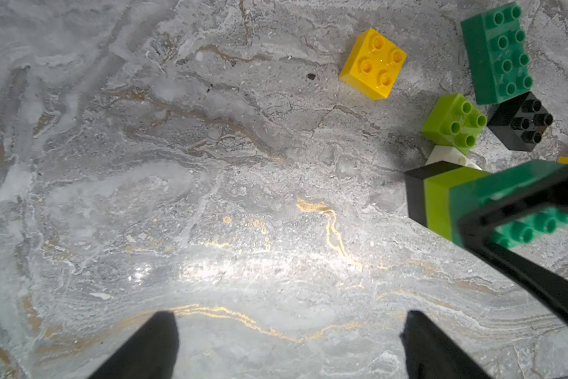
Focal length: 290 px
Figure out whether the yellow brick at (373, 66) lies left or right of the hand.
(A) left
(B) right
Answer: (B)
how far till the fingertips are even with the yellow brick at (373, 66)
(A) 5.3 in
(B) 2.5 in
(C) 11.3 in
Answer: (A)
